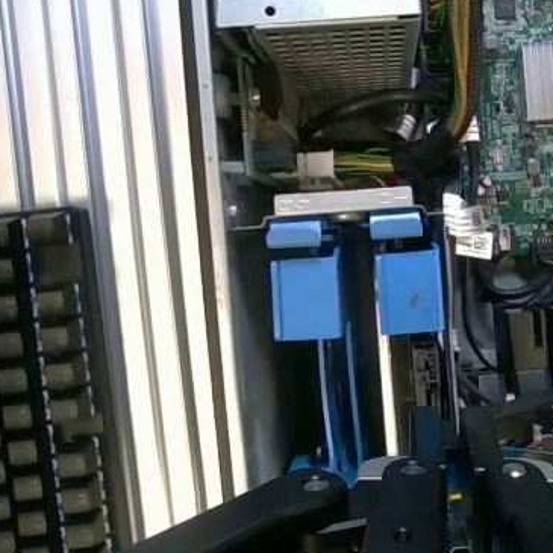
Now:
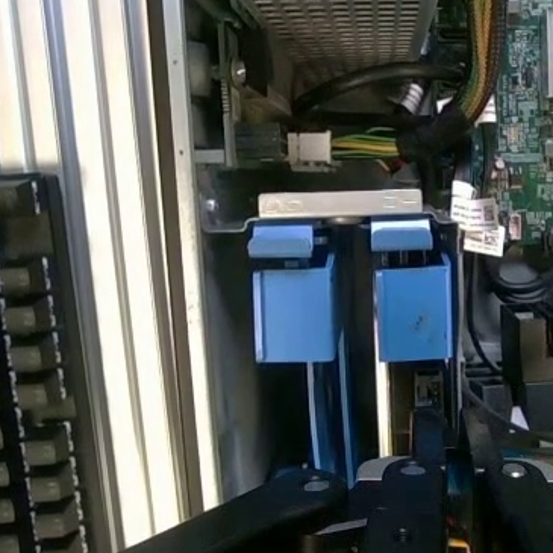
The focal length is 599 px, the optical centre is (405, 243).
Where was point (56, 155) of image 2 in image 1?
[86, 191]
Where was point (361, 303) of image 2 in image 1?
[364, 293]
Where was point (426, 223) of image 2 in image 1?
[417, 214]
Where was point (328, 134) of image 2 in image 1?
[331, 152]
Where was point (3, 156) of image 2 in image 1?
[38, 194]
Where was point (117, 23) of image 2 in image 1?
[140, 72]
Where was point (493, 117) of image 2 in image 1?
[477, 136]
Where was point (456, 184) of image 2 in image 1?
[446, 196]
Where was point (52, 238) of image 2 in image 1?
[82, 265]
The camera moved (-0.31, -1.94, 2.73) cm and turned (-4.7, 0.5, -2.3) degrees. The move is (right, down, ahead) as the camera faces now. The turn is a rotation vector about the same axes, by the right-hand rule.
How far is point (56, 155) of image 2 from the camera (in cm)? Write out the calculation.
In image 1: (86, 191)
Lens distortion: small
Corrected for the turn = (86, 191) rotated by (4.7, -0.5, 2.3) degrees = (79, 128)
Parallax in y = 128 - 155 = -27 px
Pixels from centre = 128 - 243 = -115 px
Depth = (focal length × move down - pixels from centre × move ahead) / parallax = (599 × (-1.94) - (-115) × 2.73) / (-27) = (-1162.06 - (-313.95)) / (-27) = -848.11 / (-27) = 31.4 cm
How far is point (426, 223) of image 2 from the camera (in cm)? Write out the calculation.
In image 1: (417, 214)
Lens distortion: small
Corrected for the turn = (417, 214) rotated by (4.7, -0.5, 2.3) degrees = (414, 165)
Parallax in y = 165 - 223 = -58 px
Pixels from centre = 165 - 243 = -78 px
Depth = (focal length × move down - pixels from centre × move ahead) / parallax = (599 × (-1.94) - (-78) × 2.73) / (-58) = (-1162.06 - (-212.94)) / (-58) = -949.12 / (-58) = 16.4 cm
